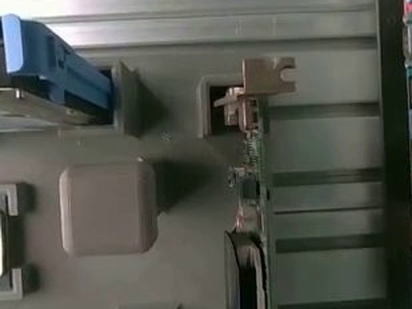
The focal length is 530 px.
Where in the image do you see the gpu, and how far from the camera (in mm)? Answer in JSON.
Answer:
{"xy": [248, 242], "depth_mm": 236}

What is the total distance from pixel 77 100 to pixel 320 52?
0.157 metres

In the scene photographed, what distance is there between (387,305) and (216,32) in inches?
7.57

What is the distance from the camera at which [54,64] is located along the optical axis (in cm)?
16.4

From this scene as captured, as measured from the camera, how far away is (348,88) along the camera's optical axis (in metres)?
0.310

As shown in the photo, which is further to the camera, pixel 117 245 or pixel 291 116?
pixel 291 116

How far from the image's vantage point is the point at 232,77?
271mm

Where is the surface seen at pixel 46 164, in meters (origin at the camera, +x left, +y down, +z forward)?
(0.092, 0.006, 0.307)

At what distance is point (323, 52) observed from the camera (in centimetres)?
31.0

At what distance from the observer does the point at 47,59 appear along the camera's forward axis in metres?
0.161

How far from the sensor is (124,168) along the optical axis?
0.552 ft

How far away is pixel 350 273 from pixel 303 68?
126mm

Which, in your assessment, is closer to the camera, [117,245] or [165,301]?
[117,245]

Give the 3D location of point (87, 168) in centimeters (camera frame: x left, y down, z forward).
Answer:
(3.7, 0.5, 16.9)

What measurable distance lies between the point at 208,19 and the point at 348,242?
0.157 m

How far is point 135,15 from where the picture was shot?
0.313 metres

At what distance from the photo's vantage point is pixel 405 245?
29.2cm
